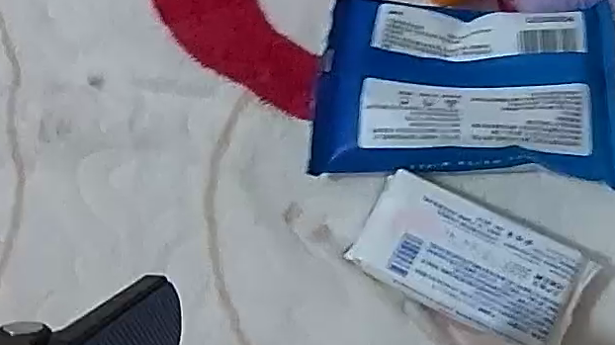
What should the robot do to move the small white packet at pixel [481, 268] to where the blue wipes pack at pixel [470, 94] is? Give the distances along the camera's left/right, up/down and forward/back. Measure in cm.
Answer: left 0.2cm, then up 6.4cm, then forward 2.5cm
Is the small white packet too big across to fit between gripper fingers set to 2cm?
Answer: yes
